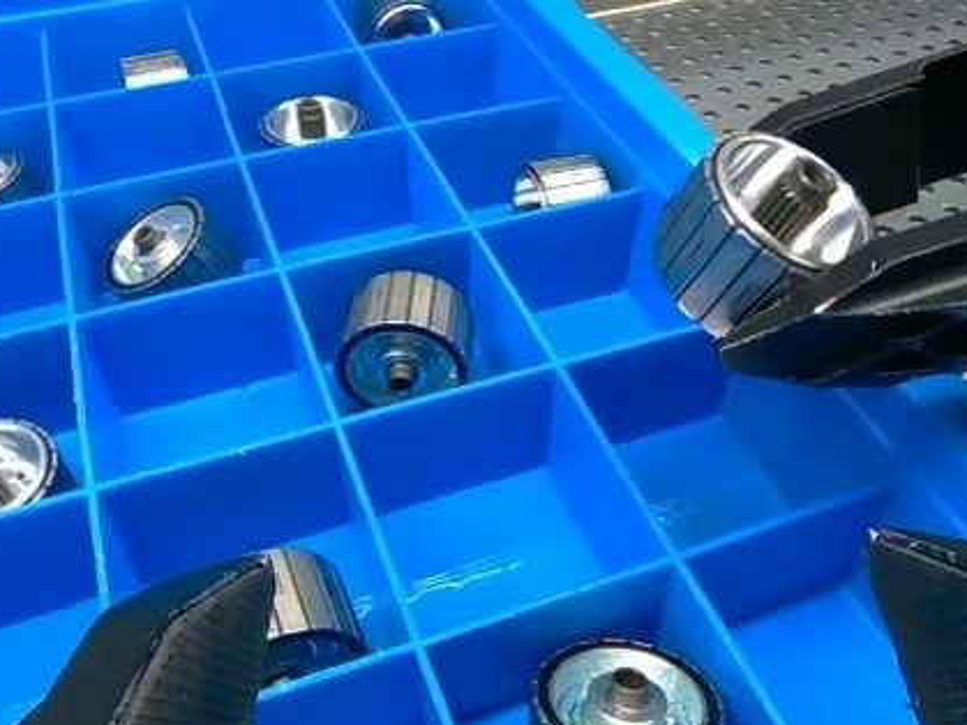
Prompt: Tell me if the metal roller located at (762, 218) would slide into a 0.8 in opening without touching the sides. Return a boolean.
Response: False

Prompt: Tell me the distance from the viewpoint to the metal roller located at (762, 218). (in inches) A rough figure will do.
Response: 6 in

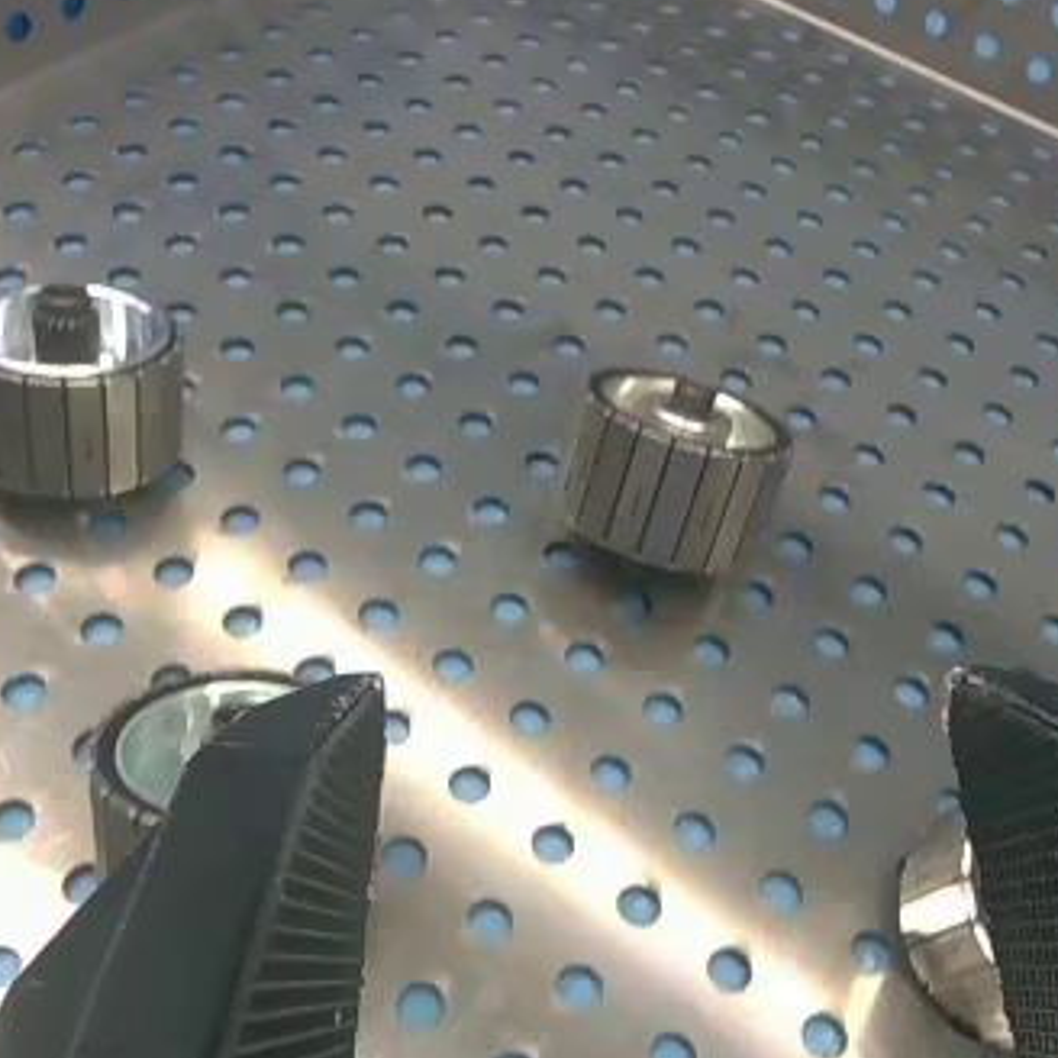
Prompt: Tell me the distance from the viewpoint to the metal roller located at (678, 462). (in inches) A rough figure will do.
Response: 8 in

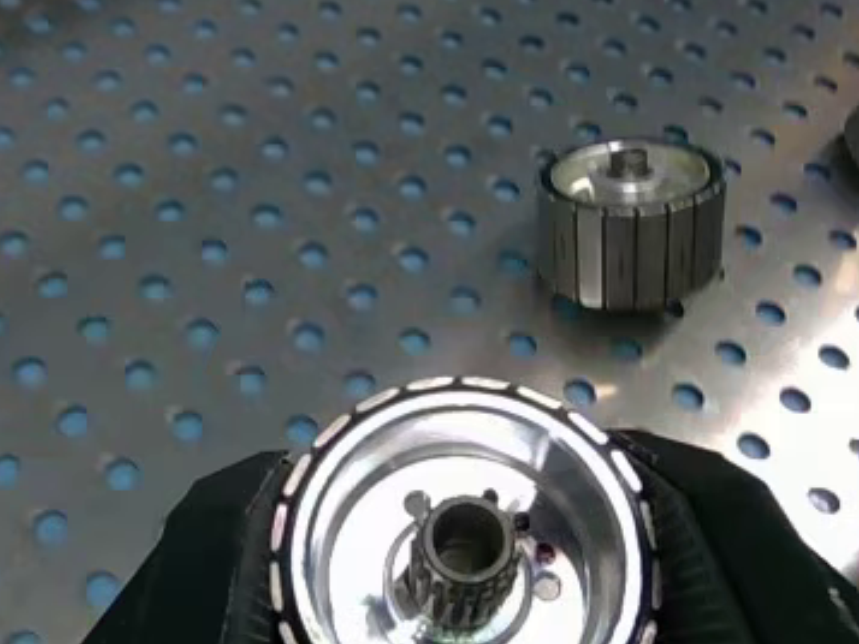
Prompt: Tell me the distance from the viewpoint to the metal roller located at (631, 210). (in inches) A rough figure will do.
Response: 7 in

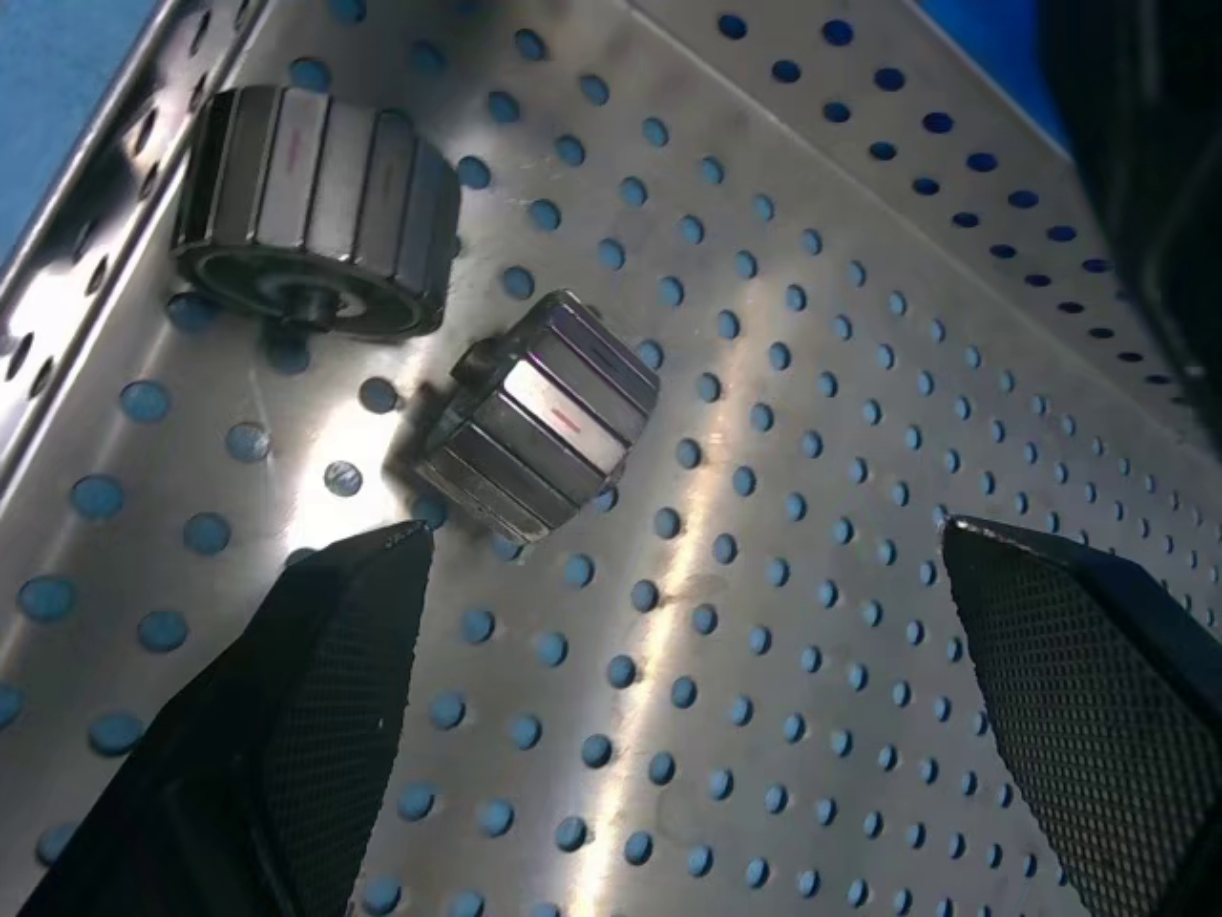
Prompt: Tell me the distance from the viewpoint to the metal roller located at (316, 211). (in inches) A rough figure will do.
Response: 4 in

